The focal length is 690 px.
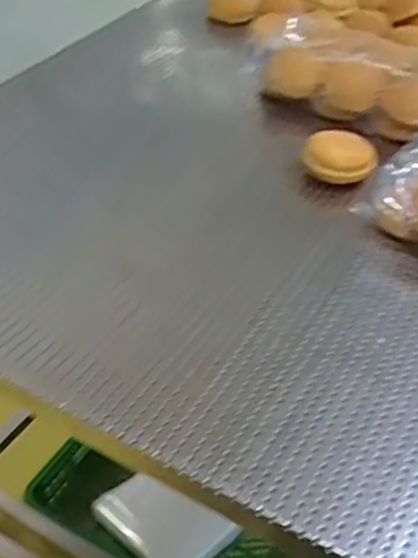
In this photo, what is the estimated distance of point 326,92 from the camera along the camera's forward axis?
1.159 m

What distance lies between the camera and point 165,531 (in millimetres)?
1433

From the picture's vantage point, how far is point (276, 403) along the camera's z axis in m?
0.710

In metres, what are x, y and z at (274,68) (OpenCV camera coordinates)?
(0.109, -0.343, 1.203)

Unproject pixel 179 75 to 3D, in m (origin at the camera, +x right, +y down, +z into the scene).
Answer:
(-0.060, -0.413, 1.492)

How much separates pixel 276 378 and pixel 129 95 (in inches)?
39.72

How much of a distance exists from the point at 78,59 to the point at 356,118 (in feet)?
2.333

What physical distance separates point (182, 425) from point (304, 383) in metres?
0.143

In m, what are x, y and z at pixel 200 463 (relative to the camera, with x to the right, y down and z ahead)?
(-0.008, 0.177, 0.646)

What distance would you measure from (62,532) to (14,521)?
100mm

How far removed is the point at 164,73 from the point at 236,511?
109.1cm

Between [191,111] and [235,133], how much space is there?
106 mm

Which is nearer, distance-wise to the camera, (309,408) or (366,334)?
(309,408)

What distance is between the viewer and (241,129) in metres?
1.500

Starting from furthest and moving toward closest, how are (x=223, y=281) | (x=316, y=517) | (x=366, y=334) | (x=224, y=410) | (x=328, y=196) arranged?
(x=223, y=281)
(x=328, y=196)
(x=366, y=334)
(x=224, y=410)
(x=316, y=517)

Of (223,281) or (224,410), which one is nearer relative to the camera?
(224,410)

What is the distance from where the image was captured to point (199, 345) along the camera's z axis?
1169mm

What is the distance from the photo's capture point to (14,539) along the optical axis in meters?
1.315

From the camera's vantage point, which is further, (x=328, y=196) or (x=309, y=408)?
(x=328, y=196)

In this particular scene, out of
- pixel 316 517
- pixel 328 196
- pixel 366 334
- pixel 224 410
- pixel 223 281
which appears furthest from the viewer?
pixel 223 281

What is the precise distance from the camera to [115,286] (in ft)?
3.849

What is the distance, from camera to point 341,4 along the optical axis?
1.388m

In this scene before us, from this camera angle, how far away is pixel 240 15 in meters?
1.352
